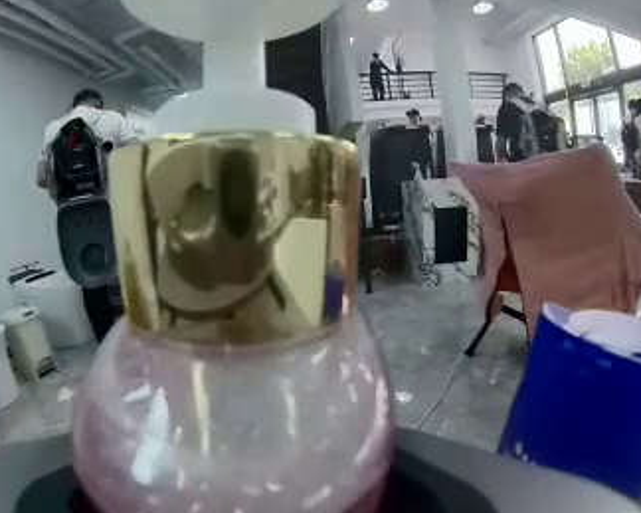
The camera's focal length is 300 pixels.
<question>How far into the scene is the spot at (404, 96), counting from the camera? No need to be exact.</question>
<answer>783 centimeters</answer>
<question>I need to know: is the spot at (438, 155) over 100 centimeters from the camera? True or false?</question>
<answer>true</answer>
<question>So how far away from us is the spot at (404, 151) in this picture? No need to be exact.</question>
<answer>277 centimeters</answer>
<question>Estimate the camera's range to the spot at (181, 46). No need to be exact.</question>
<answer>284 centimeters</answer>
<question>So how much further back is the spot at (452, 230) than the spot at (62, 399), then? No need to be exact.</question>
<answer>126 centimeters</answer>
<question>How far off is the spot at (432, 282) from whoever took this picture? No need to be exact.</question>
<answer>237 centimeters</answer>
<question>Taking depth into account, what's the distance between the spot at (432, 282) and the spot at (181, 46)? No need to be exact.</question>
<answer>364 centimeters</answer>
